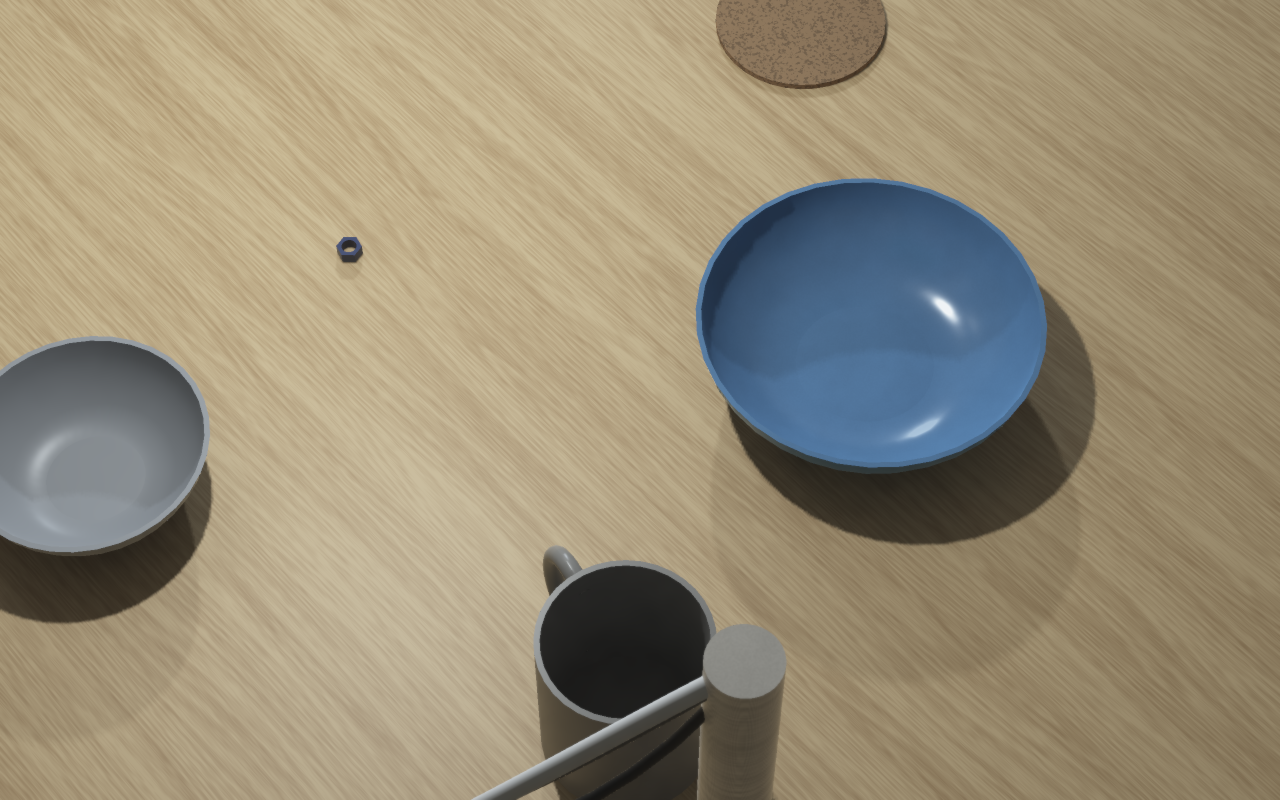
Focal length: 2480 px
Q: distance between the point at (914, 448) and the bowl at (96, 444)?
0.4 m
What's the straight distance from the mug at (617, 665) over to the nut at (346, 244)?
0.3 m
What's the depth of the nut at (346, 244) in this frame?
1.4 m
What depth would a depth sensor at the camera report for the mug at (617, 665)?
1.3 m
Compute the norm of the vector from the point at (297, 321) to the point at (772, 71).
0.3 m
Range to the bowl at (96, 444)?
1.3 m
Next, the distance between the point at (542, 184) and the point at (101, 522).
0.3 m
